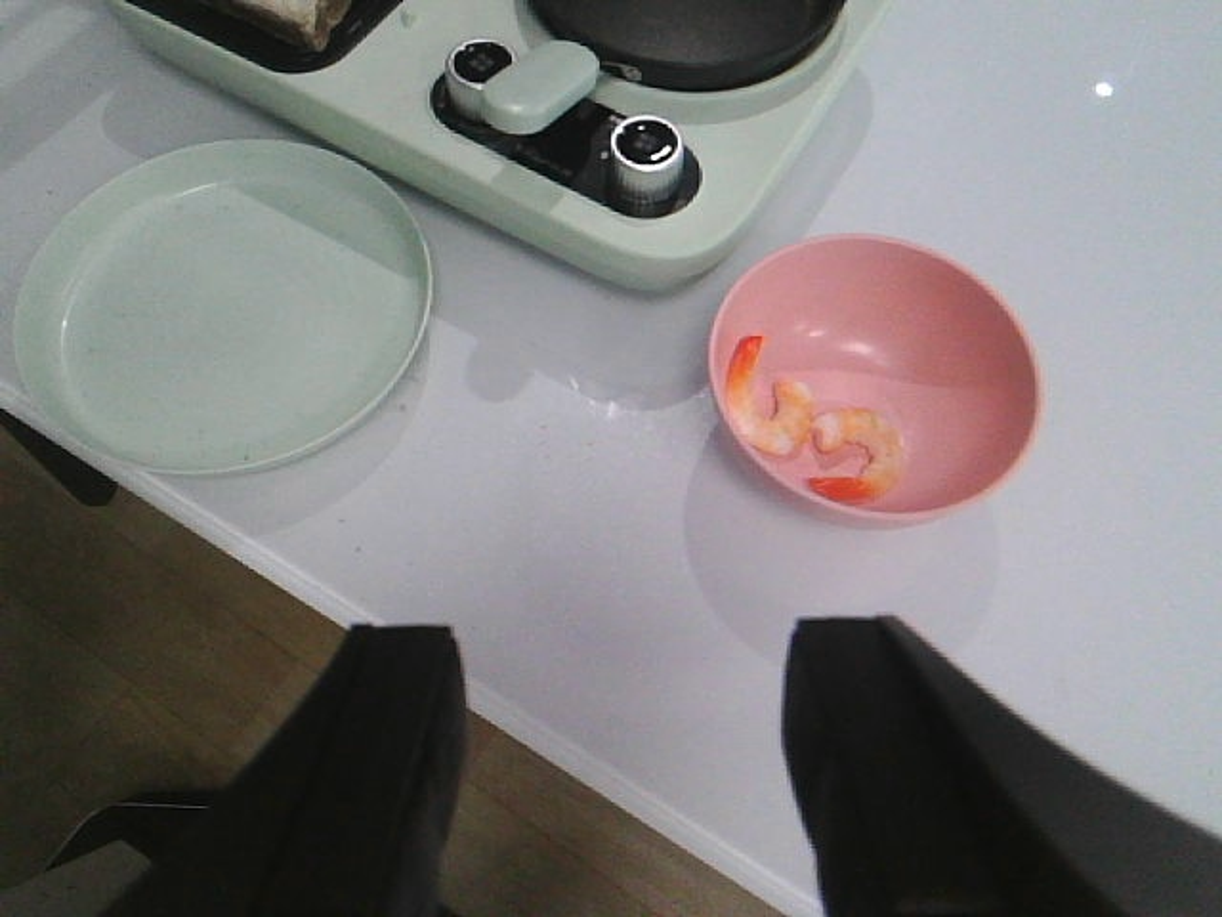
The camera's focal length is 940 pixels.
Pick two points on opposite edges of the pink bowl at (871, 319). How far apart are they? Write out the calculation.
Real size ≈ 13.1 cm
Edge pixels: (735, 285), (1012, 469)
Size in the image = √((1012 - 735)² + (469 - 285)²) = 333 px
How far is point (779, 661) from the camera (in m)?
0.388
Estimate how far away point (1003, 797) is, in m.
0.080
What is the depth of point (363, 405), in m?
0.420
